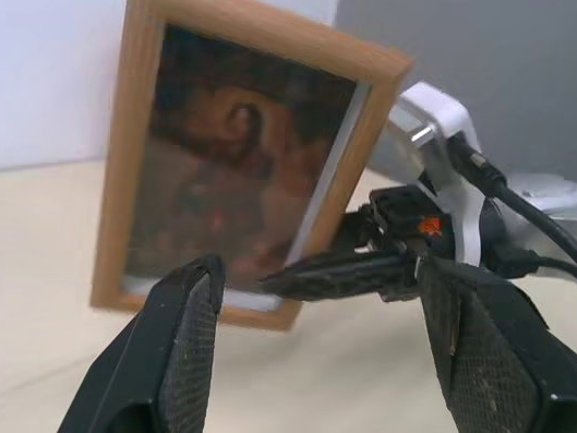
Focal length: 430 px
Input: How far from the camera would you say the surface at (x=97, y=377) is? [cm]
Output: approximately 6.3 centimeters
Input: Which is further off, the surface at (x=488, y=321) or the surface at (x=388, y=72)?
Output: the surface at (x=388, y=72)
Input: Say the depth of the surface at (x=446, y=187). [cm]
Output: approximately 22.4 centimeters
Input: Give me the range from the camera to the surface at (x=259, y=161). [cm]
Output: approximately 21.3 centimeters
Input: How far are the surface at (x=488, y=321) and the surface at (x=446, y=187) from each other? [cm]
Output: approximately 16.6 centimeters
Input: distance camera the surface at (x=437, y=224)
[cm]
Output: approximately 23.0 centimeters
